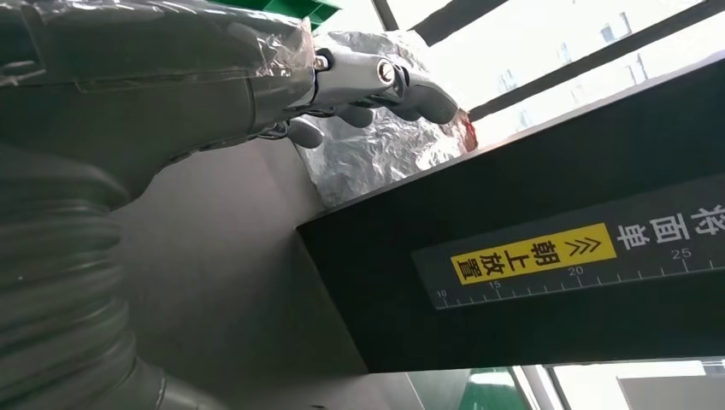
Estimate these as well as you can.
The distance between the camera and the black post @ x=548, y=272 comes out to 223 millimeters.
The distance between the camera and the surface at x=461, y=225 comes out to 242 millimeters.
Measured point to point, the black post @ x=548, y=272 and the surface at x=251, y=321 are 196 millimeters apart.
Depth-wise, of the surface at x=327, y=178 and the surface at x=516, y=191, the nearer is the surface at x=516, y=191.
The camera sees the surface at x=528, y=260 at a depth of 227 millimeters.
Of the surface at x=586, y=235 and the surface at x=350, y=371, the one in front from the camera's view is the surface at x=586, y=235.
distance from the surface at x=461, y=225 to the surface at x=586, y=235 is roughly 71 millimeters
The camera is separated from the surface at x=251, y=321 by 253 millimeters.
